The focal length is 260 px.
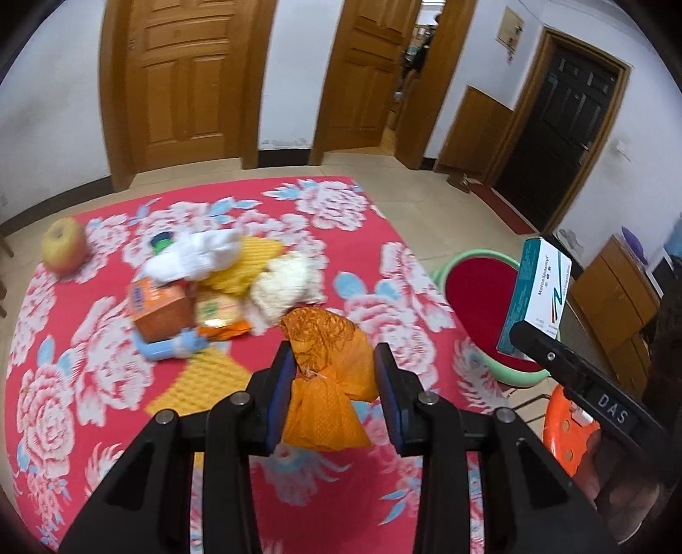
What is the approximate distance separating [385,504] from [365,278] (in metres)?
0.225

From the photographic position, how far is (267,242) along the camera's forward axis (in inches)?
9.82

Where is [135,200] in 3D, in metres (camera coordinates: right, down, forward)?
(-0.317, -0.127, 0.305)

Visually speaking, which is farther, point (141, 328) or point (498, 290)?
point (498, 290)

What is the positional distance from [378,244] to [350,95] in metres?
1.852

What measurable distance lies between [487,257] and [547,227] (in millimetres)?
2165

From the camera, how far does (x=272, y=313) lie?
216 millimetres

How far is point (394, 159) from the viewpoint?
2.082 metres

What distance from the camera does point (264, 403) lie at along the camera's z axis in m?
0.074

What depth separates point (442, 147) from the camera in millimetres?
1922

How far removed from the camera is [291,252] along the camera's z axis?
23.6cm

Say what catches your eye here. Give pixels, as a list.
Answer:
- red floral tablecloth (85,341)
- crumpled orange net bag (328,384)
- apple (64,252)

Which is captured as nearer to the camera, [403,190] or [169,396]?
[169,396]

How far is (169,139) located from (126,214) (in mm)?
1490

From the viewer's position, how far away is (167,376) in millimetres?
171

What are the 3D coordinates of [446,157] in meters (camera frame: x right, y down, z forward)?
(0.960, -1.105, 1.993)

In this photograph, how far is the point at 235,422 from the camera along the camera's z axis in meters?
0.063
